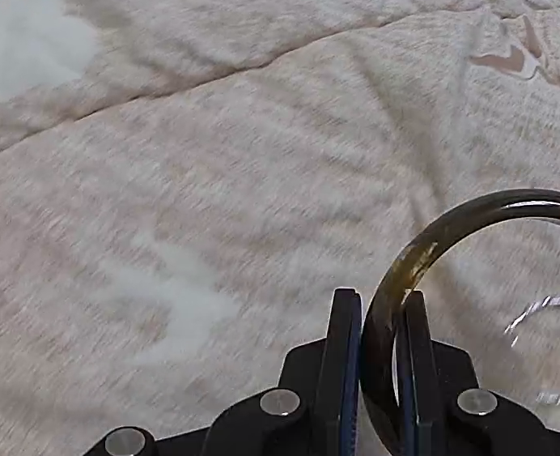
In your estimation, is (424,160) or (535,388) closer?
(535,388)

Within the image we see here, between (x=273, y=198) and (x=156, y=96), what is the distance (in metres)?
0.06

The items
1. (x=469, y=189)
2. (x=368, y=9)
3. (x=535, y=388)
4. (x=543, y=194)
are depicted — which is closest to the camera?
(x=543, y=194)

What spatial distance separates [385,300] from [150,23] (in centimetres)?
14.7

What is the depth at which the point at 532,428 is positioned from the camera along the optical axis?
0.07 m

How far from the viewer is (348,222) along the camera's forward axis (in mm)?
161

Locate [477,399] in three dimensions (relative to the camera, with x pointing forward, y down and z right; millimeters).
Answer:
(77, 30, 32)

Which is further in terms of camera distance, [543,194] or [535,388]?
[535,388]

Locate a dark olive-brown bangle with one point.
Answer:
(536,202)

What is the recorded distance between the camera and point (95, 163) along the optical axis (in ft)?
0.55

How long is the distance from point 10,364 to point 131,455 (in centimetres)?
9.7

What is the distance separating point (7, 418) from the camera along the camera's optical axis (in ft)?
0.45

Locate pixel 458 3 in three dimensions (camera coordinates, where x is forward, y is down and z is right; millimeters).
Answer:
(192, -98, 76)

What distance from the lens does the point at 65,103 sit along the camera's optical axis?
0.18 m

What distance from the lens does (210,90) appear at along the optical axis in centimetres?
17.8

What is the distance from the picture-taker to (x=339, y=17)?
0.19m

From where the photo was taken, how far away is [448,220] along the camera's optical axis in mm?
108
